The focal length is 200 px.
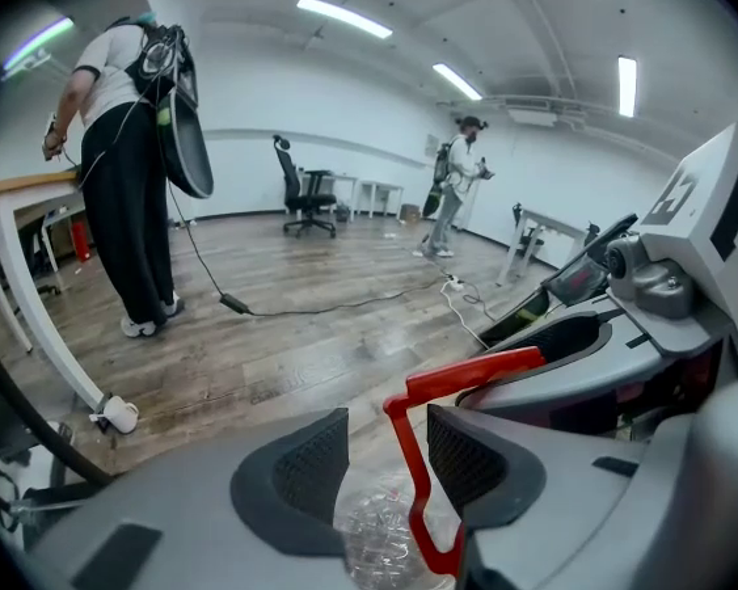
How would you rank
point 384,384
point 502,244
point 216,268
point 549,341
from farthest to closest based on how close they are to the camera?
point 502,244 → point 216,268 → point 384,384 → point 549,341

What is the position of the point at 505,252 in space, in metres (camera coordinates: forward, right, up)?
(3.414, 2.684, 0.892)

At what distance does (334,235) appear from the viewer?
95.85 inches

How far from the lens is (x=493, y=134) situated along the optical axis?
3483 mm

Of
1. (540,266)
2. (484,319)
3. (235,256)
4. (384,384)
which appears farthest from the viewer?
(540,266)

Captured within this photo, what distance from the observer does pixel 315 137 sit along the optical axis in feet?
10.519

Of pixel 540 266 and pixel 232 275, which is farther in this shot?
pixel 540 266

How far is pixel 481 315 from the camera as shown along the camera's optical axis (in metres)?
1.217

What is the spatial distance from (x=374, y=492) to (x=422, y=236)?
332.5cm

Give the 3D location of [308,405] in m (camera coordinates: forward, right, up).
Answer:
(0.574, -0.198, -0.350)

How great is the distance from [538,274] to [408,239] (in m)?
2.116

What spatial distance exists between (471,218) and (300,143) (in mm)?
4166

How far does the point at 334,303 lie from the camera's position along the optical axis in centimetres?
111.7

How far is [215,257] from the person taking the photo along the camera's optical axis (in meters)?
1.553

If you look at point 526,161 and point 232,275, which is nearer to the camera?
point 232,275

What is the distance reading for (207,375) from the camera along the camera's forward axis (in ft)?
1.966

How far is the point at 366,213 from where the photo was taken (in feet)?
14.961

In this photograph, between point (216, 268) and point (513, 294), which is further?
point (513, 294)

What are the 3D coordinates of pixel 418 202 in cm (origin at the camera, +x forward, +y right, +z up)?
(513.0, 132.6, 256.1)

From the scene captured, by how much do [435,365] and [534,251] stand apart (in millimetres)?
4310

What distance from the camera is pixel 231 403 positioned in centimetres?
53.1

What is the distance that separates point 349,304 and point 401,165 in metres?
4.607

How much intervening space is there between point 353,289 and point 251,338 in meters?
0.690
